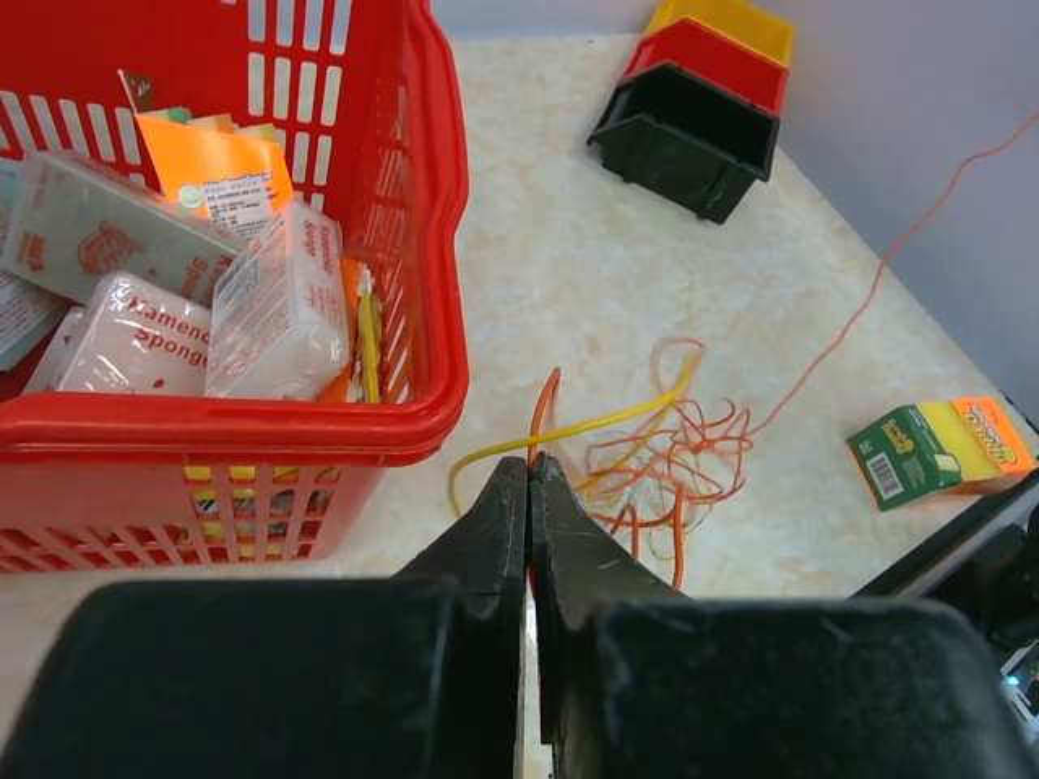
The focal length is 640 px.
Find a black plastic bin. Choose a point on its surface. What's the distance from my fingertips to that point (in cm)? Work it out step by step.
Where the fingertips would meet: at (531, 472), depth ≈ 14.9 cm
Black plastic bin: at (676, 137), depth ≈ 61.8 cm
Forward = object depth - fingertip depth = 61.8 - 14.9 = 46.9 cm
Right of the fingertips ≈ 14.4 cm
Down from the fingertips ≈ -26.7 cm
Distance = √(forward² + right² + down²) = √(46.9² + 14.4² + (-26.7)²) = 55.9 cm
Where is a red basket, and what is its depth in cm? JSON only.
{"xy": [114, 479], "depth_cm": 22.3}
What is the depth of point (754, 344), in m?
0.607
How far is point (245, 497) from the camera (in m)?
0.259
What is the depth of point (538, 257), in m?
0.585
